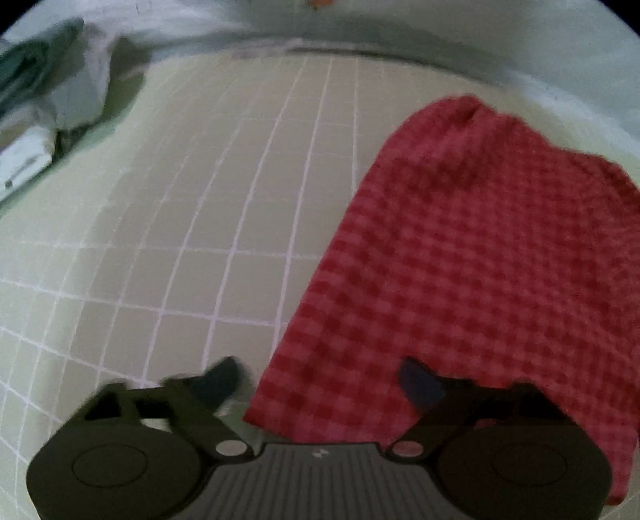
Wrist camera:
### What's the distance from my viewpoint to the spot at x=406, y=333, in cm? Number only.
16.4

### Camera-to-spot at x=132, y=348 range, in cm? Number only.
16.4

### I'd like the distance from the camera to the spot at x=281, y=165. Use cm. Number only.
24.2

